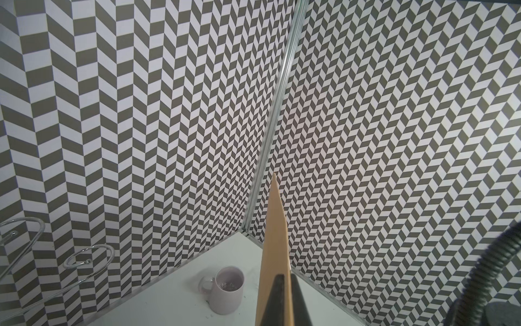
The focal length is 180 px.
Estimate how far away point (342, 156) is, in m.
0.651
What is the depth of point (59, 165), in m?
0.317
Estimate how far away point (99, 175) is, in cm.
36.7
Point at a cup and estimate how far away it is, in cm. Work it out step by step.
Location: (225, 303)
Opposite edges: (208, 299), (244, 281)
Size in the image = √((244 - 208)² + (299 - 281)²) = 40 px
Real size ≈ 11.8 cm
Depth = focal length · real size / size in the image = 180 · 11.8 / 40 = 53.1 cm
